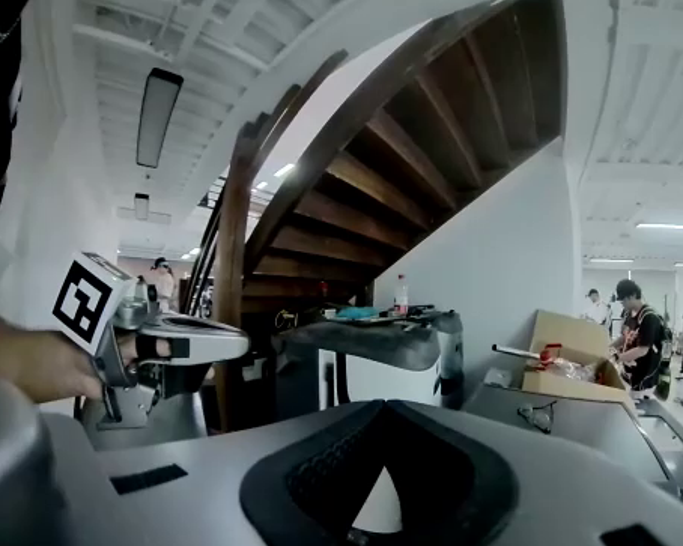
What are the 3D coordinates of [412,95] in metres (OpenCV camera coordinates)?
(0.279, -0.800, 0.837)

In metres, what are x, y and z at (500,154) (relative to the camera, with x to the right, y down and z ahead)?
(1.097, -0.891, 1.278)

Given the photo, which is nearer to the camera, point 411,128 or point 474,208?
point 411,128

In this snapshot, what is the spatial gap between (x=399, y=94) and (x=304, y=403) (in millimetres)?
1364

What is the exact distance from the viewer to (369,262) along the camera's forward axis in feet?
6.35

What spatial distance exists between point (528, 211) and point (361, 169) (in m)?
1.34

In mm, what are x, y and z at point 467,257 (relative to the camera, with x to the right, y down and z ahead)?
(1023, -135, 1670)

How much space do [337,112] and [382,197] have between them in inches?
22.01

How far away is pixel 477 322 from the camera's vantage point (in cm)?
158.3

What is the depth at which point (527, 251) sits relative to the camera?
135.7 centimetres

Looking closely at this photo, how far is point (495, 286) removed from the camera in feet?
4.95

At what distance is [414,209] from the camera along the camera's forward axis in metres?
1.61

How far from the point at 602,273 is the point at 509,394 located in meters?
5.89

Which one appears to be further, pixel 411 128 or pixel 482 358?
pixel 482 358

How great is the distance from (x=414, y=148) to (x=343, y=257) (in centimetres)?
91.8

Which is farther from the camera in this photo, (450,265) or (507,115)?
(450,265)

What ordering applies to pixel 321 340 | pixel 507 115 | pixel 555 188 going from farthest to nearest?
1. pixel 555 188
2. pixel 507 115
3. pixel 321 340

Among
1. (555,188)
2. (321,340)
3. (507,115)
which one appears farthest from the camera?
(555,188)

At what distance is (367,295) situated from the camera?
2341 millimetres

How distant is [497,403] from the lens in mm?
584

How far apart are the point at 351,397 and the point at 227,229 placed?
1255 millimetres

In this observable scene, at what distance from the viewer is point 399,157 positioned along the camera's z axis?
110.1 cm

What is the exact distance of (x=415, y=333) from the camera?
798mm
